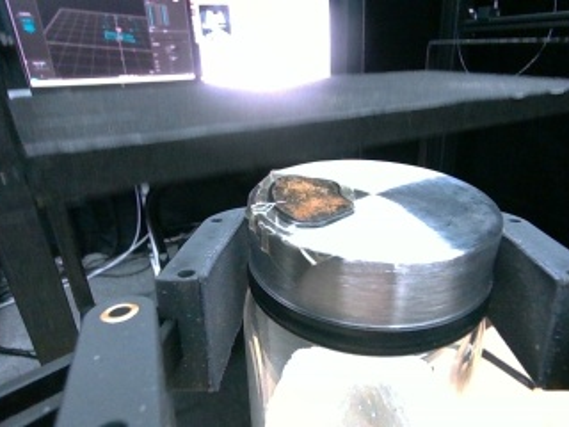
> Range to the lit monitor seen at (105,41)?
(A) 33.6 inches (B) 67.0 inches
B
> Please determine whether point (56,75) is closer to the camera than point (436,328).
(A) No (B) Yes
A
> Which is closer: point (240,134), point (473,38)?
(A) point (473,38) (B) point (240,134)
B
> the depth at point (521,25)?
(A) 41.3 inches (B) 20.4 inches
A
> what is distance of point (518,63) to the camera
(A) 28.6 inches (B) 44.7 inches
B
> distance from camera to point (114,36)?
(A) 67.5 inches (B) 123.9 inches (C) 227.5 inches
A
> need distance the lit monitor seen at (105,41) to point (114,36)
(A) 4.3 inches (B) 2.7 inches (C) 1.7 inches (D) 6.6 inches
C
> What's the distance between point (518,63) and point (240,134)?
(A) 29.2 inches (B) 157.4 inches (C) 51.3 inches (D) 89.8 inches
C
